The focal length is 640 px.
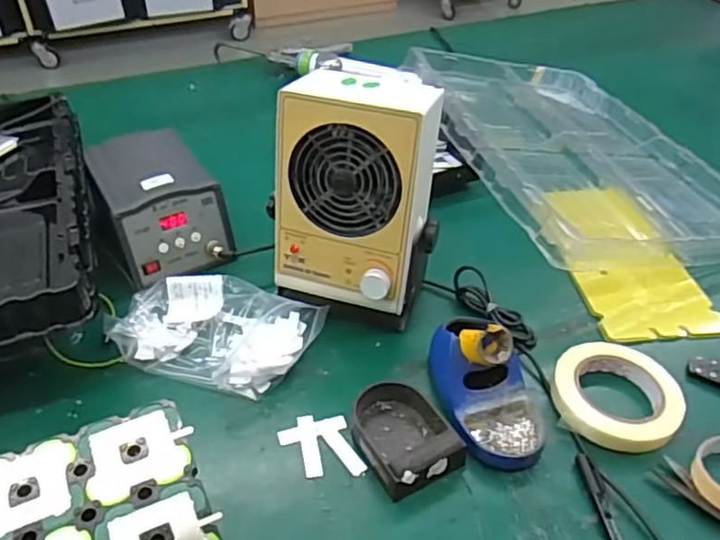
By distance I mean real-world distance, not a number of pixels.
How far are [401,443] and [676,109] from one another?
944 millimetres

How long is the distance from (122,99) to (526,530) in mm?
865

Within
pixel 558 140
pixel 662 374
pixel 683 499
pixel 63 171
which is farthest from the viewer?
pixel 558 140

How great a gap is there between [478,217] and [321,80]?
1.107 ft

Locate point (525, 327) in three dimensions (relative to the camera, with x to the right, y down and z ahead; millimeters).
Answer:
(175, 61, 683)

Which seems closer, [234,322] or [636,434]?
[636,434]

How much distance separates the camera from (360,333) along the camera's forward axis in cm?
68.0

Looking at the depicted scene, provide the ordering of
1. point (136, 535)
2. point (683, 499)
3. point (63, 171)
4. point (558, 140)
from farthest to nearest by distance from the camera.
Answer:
1. point (558, 140)
2. point (63, 171)
3. point (683, 499)
4. point (136, 535)

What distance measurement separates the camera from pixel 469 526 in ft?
1.744

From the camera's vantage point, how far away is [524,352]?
67.0 cm

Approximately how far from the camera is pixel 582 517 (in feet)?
1.759

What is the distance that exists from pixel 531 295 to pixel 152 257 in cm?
44.0

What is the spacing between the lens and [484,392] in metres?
0.604

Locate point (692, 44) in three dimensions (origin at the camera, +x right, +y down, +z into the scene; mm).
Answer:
(657, -447, 1286)

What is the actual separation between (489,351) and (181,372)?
12.11 inches

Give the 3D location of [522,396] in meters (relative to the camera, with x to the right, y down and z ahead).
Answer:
(0.152, 0.119, 0.604)

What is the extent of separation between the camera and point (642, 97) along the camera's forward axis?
1252 mm

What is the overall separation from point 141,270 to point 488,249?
0.422 meters

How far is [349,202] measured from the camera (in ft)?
2.007

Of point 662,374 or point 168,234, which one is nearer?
point 662,374

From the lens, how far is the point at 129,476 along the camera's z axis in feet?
1.334

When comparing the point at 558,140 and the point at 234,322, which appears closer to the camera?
the point at 234,322

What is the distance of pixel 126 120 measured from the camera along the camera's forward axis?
0.989 m
